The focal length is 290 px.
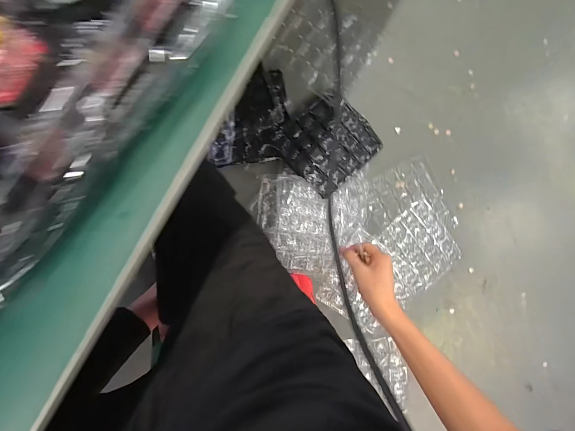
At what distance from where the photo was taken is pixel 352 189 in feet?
3.038

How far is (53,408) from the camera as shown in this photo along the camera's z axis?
194 millimetres

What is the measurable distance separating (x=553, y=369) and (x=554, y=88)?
1.052m

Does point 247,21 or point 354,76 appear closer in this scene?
point 247,21

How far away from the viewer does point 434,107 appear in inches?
39.10

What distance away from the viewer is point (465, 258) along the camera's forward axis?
0.992 m

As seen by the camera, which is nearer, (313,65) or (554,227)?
(313,65)

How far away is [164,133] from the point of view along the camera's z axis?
198mm

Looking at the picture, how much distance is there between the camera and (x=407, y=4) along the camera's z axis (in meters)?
1.041

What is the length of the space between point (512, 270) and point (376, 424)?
97.8cm

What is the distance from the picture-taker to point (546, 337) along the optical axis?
105.2 cm

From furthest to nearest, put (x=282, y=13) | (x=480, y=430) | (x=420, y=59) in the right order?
(x=420, y=59)
(x=480, y=430)
(x=282, y=13)

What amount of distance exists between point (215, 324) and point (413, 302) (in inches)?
30.03

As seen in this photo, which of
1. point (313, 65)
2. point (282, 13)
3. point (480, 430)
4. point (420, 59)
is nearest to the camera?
point (282, 13)

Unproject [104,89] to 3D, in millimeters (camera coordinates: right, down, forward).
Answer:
(-89, -61, 140)

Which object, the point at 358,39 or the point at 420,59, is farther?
the point at 420,59

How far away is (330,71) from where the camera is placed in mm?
921

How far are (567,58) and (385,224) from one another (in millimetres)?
890

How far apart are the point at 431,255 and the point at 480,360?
39.2cm

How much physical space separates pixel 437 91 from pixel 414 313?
0.753 meters

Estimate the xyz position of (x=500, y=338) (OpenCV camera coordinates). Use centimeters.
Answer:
(74.5, 43.1, 101.3)

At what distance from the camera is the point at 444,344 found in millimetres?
965

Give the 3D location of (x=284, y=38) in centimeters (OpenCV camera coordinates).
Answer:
(-0.9, -55.4, 90.7)
